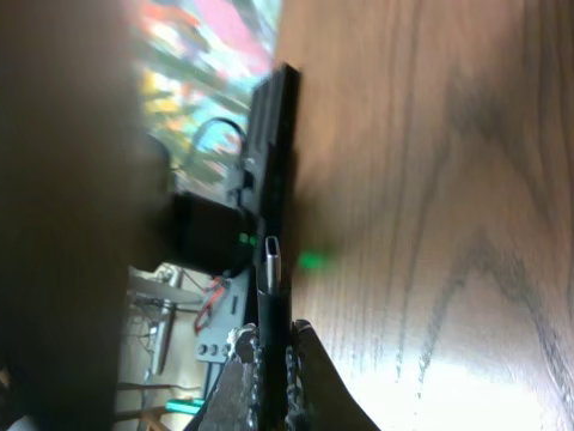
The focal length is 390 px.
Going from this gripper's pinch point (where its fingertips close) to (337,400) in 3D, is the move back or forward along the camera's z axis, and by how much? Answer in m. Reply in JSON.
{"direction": "back", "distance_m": 0.033}

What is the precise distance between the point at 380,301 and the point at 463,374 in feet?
0.208

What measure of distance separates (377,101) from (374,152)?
47 millimetres

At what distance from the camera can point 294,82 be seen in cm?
41.4

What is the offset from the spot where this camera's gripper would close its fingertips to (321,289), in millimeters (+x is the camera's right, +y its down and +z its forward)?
(30, 20, 193)

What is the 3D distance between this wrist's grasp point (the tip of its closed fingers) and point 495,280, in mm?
145

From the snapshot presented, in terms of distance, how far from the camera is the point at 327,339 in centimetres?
26.8

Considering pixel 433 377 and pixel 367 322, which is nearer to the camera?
pixel 433 377

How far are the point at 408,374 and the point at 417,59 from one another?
21.4 centimetres

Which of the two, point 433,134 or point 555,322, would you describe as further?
point 433,134

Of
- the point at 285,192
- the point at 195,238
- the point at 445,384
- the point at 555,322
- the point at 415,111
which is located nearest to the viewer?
the point at 555,322

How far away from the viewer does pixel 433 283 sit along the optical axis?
0.718 ft

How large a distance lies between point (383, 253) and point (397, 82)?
133 millimetres

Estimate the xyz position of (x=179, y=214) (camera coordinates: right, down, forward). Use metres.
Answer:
(-0.083, 0.000, 0.298)

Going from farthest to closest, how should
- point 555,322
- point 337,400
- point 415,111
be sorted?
point 415,111
point 555,322
point 337,400

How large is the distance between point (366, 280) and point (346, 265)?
2.2 cm

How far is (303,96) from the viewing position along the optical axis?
0.400 m

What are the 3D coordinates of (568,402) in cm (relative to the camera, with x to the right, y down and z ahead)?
(11.0, 7.3, 15.7)

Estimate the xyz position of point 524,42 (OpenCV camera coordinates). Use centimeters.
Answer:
(13.3, -9.7, 22.3)

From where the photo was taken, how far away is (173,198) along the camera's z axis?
0.299 m

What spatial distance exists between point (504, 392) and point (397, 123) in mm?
179

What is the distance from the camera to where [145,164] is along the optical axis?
0.908 feet

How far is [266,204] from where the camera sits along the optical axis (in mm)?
348

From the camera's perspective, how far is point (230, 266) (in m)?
0.318

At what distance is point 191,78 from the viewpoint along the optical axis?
3.337ft

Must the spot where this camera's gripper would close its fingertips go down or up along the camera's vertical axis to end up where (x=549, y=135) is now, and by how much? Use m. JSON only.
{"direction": "up", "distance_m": 0.073}

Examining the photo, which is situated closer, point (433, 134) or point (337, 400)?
point (337, 400)
